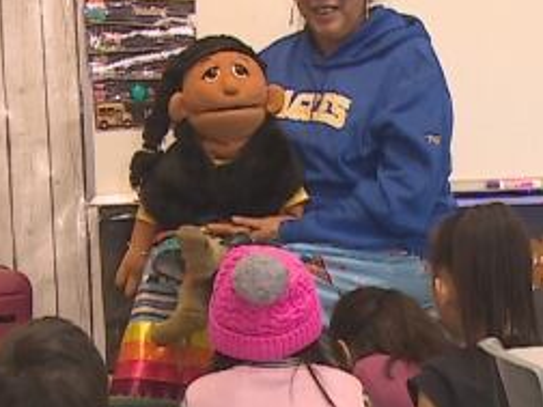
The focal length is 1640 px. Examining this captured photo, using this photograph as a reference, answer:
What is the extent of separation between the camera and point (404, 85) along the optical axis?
12.3 ft

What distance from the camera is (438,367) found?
275cm

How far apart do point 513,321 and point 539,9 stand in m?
1.57

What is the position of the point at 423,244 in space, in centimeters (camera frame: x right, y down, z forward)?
(35, 9, 375)

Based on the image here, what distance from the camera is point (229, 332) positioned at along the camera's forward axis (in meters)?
2.90

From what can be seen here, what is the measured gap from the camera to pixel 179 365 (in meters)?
3.68

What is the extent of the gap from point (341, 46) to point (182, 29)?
18.6 inches

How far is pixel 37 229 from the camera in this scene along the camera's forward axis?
13.8 ft

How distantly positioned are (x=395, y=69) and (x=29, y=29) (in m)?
0.97

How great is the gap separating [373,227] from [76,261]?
0.89m

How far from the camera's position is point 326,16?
3.80 meters

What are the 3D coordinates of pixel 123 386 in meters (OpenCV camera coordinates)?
(-0.33, 0.41, 3.67)

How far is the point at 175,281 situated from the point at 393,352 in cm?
66

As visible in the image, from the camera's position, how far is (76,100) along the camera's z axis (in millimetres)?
4163

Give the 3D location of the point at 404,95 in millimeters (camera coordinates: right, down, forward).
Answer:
(303, -246, 3738)

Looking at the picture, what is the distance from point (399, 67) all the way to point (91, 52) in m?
0.82

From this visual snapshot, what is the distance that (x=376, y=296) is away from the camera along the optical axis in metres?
3.37

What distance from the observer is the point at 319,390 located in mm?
2863
